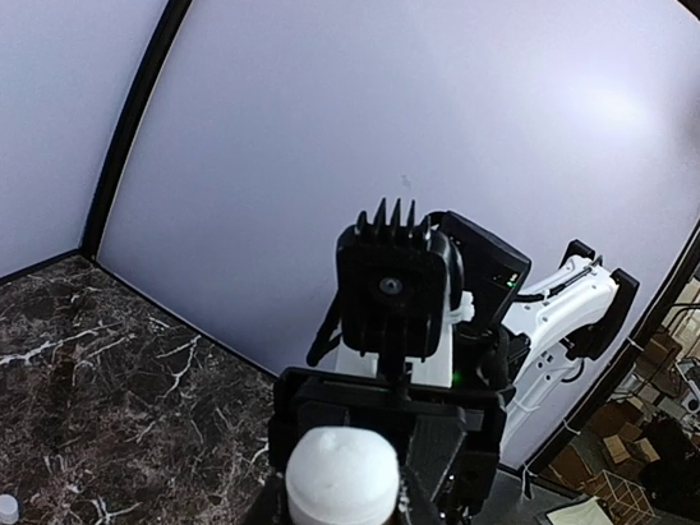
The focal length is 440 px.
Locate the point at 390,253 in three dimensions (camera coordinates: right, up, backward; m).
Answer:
(0.013, 0.003, -0.139)

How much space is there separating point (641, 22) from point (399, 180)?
1.687ft

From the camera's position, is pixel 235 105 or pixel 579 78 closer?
pixel 579 78

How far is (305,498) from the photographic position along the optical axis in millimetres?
66

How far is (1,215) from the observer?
0.524 m

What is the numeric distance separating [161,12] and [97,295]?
51.7 centimetres

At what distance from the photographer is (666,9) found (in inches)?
20.78

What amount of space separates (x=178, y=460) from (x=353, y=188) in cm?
48.2

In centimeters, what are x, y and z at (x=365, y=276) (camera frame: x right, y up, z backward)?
(0.5, -0.5, -14.8)

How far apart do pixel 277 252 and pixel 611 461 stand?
3.171m

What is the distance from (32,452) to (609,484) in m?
3.046

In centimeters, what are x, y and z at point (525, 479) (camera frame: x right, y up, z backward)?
(35.9, -43.8, -76.7)

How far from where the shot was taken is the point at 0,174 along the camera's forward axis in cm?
48.7

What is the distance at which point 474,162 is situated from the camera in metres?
0.660

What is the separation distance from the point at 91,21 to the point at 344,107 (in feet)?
1.399

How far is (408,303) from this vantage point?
0.500 ft

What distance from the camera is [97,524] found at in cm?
34.3

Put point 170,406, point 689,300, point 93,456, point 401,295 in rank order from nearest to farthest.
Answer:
point 401,295
point 93,456
point 170,406
point 689,300

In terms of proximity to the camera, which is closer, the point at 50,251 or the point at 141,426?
the point at 141,426

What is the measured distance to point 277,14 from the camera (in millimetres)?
646

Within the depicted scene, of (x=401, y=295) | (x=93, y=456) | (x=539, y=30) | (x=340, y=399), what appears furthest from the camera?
(x=539, y=30)

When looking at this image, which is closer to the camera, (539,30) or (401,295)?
(401,295)

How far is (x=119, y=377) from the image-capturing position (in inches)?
21.39
